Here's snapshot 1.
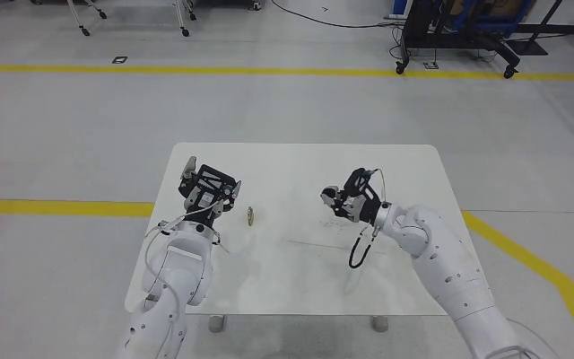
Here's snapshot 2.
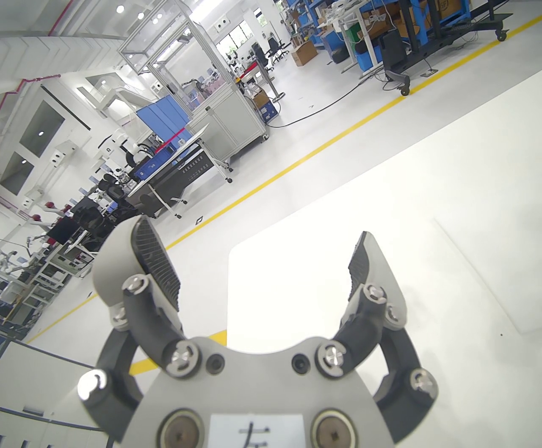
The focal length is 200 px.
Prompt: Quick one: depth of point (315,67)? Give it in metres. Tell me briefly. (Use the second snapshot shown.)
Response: Estimated at 4.17 metres.

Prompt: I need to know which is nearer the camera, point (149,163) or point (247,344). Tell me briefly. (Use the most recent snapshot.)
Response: Point (247,344) is closer.

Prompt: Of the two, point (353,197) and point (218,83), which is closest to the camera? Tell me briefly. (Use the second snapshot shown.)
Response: Point (353,197) sits closer.

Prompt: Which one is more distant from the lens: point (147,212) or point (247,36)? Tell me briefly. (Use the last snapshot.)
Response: Looks like point (247,36).

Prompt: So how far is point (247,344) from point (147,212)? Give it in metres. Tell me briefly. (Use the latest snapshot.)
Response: Roughly 4.29 metres in a straight line.

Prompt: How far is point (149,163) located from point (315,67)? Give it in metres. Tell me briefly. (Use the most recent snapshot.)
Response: The distance is about 3.91 metres.

